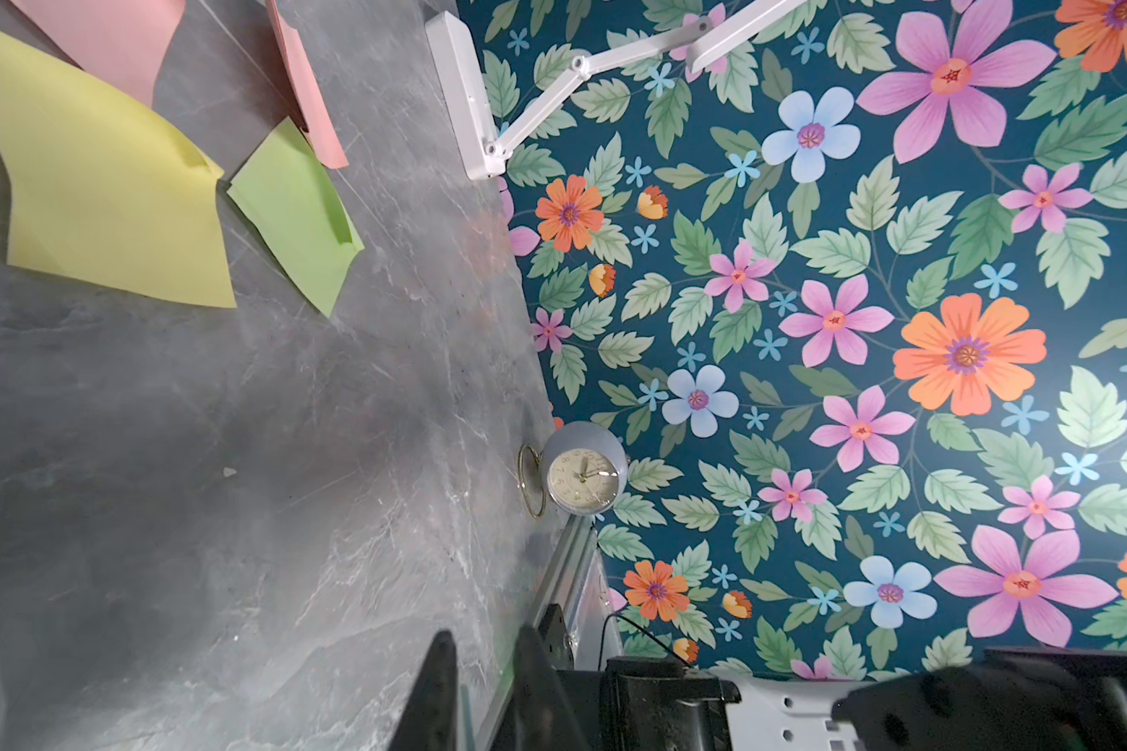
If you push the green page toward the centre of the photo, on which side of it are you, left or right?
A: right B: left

B

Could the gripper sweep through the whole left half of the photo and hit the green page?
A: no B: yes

B

